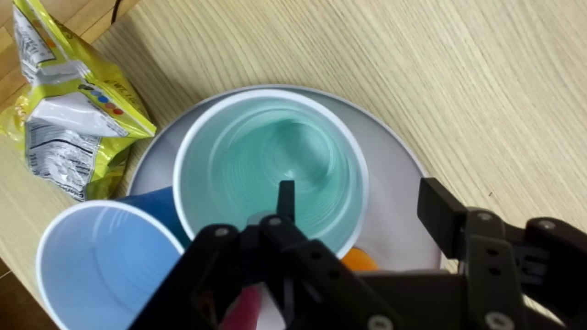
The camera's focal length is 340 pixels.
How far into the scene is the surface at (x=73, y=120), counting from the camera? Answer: around 8.5 inches
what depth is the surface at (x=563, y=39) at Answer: around 9.4 inches
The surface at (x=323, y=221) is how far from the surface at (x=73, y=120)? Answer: around 6.8 inches
